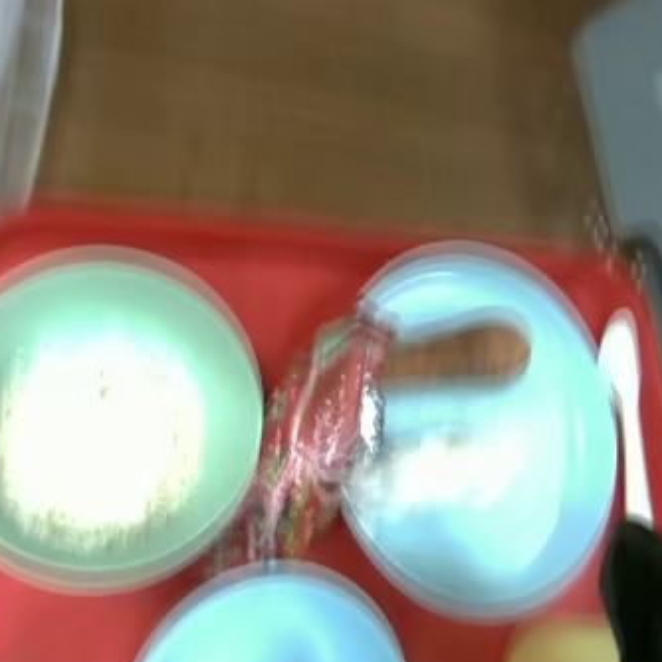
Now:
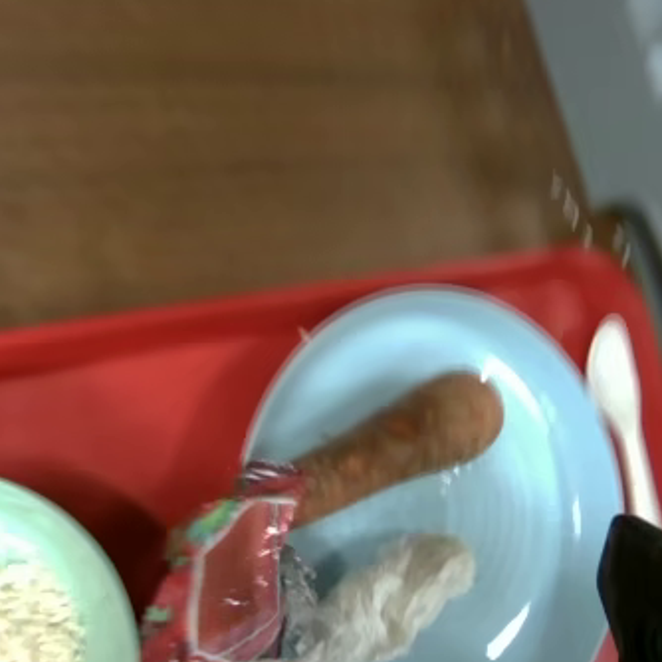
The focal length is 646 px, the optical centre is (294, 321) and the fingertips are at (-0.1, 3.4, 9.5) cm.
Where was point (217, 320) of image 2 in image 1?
[323, 248]
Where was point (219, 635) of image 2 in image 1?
[315, 427]
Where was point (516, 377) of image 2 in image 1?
[543, 342]
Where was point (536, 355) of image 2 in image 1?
[560, 329]
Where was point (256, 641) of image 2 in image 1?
[339, 439]
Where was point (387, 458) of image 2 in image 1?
[442, 359]
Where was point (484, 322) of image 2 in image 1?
[525, 296]
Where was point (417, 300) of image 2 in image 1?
[476, 266]
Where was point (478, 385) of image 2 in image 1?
[514, 335]
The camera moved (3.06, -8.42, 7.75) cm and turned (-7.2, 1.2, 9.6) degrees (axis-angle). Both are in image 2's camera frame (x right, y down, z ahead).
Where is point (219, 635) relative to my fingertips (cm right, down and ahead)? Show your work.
Same point in image 1: (315, 427)
Lens distortion: small
Without the rotation = (315, 427) rotated by (7.2, -1.2, -9.6) degrees = (312, 341)
Parallax in y = 341 − 635 = -294 px
Pixels from centre = 341 − 321 = 20 px
Depth = (focal length × move down − pixels from centre × move ahead) ÷ parallax = (646 × (-8.42) − 20 × 7.75) ÷ (-294) = (-5439.32 − 155) ÷ (-294) = -5594.32 ÷ (-294) = 19.0 cm
Right of the camera = (x − centre x) × depth ÷ focal length = (219 − 294) × 19.0 ÷ 646 = -2.2 cm
Down from the camera = (y − centre y) × depth ÷ focal length = (635 − 321) × 19.0 ÷ 646 = 9.2 cm
Offset = (right, down, depth) − fingertips = (-2.2, 9.2, 19.0) − (-0.1, 3.4, 9.5) = (-2.1, 5.8, 9.5) cm
Between the fingers? no
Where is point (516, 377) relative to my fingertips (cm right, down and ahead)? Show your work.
Same point in image 1: (543, 342)
Lens distortion: small
Without the rotation = (543, 342) rotated by (7.2, -1.2, -9.6) degrees = (523, 220)
Parallax in y = 220 − 377 = -157 px
Pixels from centre = 220 − 321 = -101 px
Depth = (focal length × move down − pixels from centre × move ahead) ÷ parallax = (646 × (-8.42) − (-101) × 7.75) ÷ (-157) = (-5439.32 − (-782.75)) ÷ (-157) = -4656.57 ÷ (-157) = 29.7 cm
Right of the camera = (x − centre x) × depth ÷ focal length = (516 − 294) × 29.7 ÷ 646 = 10.2 cm
Down from the camera = (y − centre y) × depth ÷ focal length = (377 − 321) × 29.7 ÷ 646 = 2.6 cm
Offset = (right, down, depth) − fingertips = (10.2, 2.6, 29.7) − (-0.1, 3.4, 9.5) = (10.3, -0.8, 20.2) cm
Between the fingers? no
